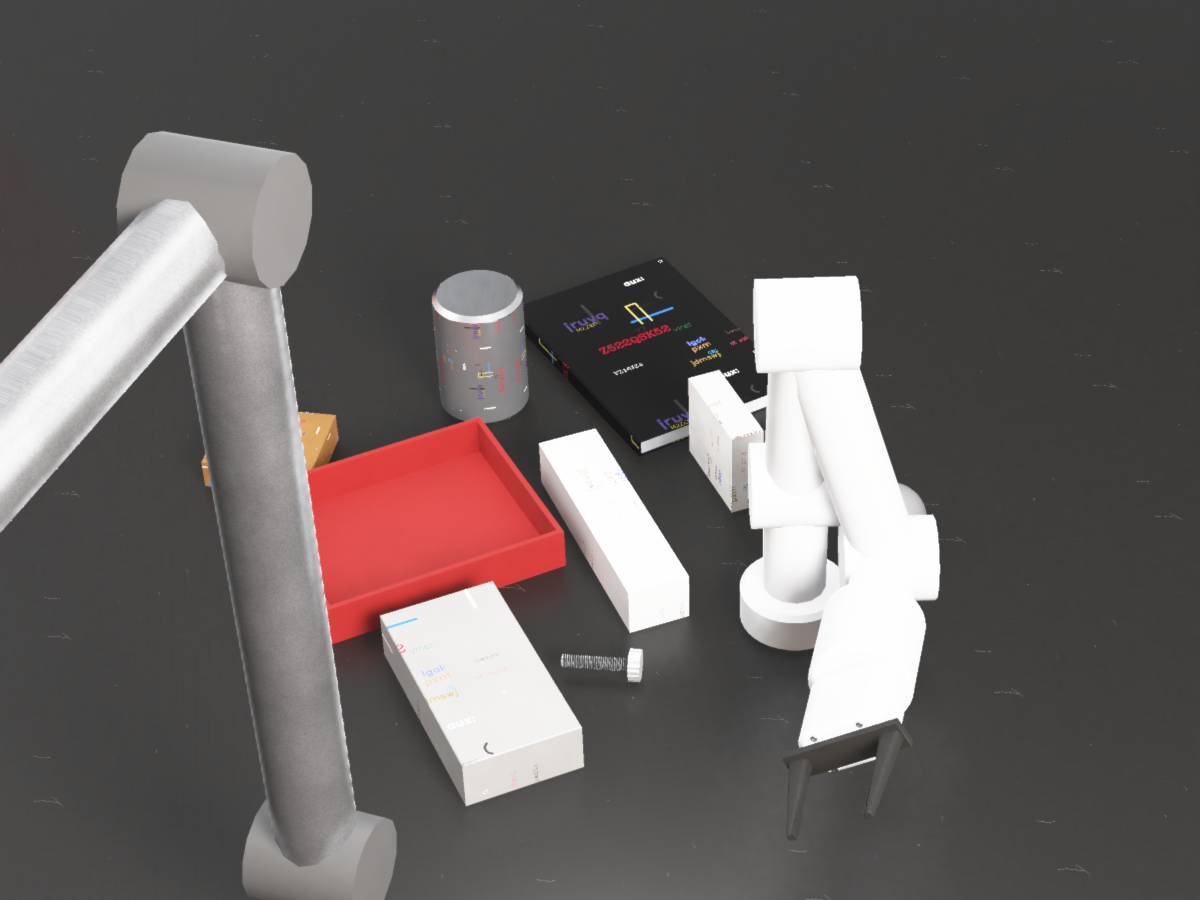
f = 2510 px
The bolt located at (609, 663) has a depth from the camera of 1.83m.
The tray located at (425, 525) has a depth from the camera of 1.97m.
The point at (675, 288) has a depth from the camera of 2.20m.
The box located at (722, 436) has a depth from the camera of 1.95m.
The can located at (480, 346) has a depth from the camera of 2.02m.
